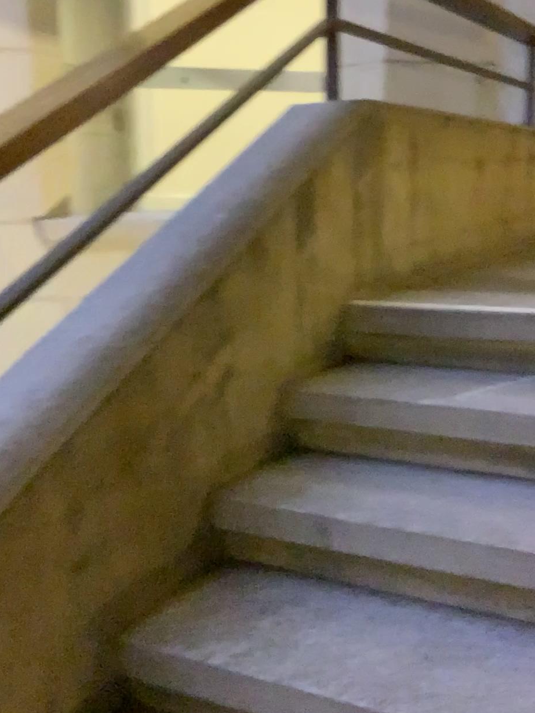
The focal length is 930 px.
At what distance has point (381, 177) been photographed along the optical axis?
100.0 inches

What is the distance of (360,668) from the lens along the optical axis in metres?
1.48

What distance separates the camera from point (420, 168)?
9.18 feet

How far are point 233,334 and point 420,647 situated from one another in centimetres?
74

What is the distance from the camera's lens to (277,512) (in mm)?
1835

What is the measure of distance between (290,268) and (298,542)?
643 millimetres

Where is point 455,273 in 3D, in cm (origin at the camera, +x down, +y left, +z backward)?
(-28, -62, -307)

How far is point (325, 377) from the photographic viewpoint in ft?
7.20

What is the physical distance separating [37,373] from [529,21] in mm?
3450

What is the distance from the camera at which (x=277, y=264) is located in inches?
81.9

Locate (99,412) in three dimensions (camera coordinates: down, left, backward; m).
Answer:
(0.09, 0.28, -1.59)

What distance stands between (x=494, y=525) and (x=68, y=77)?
3.63 feet

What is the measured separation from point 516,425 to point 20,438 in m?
0.97

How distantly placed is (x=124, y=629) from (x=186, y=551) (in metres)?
0.23

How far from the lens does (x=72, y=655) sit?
155 centimetres

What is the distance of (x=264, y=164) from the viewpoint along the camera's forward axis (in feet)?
7.42

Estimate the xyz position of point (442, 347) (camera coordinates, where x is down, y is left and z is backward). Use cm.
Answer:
(-2, -43, -228)

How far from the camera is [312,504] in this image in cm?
182
